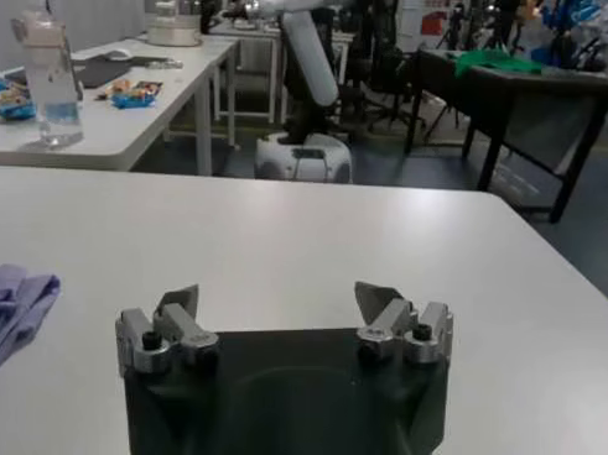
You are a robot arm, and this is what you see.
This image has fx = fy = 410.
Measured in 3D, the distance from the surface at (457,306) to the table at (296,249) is 0.18 m.
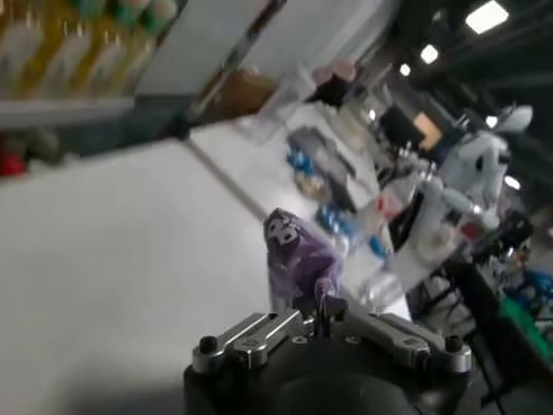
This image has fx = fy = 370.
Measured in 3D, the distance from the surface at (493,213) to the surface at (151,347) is 2.06 m.
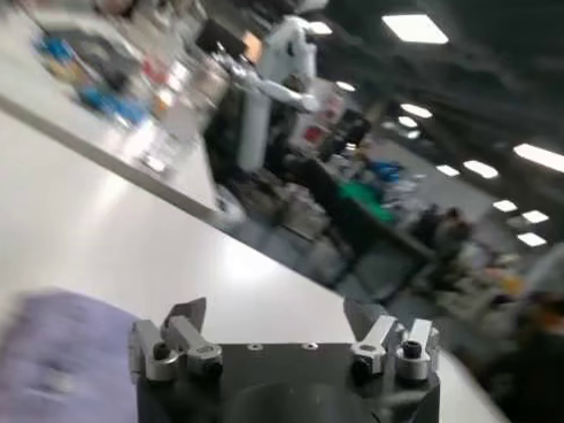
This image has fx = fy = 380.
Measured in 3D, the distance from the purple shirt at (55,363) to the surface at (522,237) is 6.38 m.
